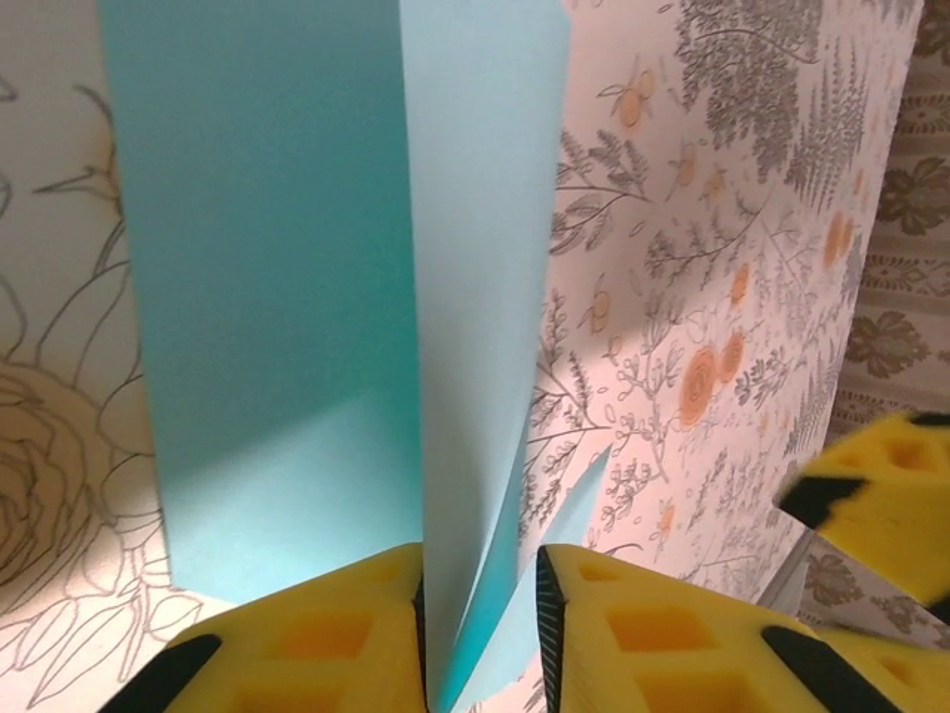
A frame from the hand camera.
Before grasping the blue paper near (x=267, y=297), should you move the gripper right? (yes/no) No
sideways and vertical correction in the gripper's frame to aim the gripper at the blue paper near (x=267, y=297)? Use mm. Left 38 millimetres and up 38 millimetres
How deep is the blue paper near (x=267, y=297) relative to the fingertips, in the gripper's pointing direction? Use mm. 23 millimetres
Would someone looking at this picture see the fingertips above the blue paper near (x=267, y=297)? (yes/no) No
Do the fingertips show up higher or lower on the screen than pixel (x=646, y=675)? Higher
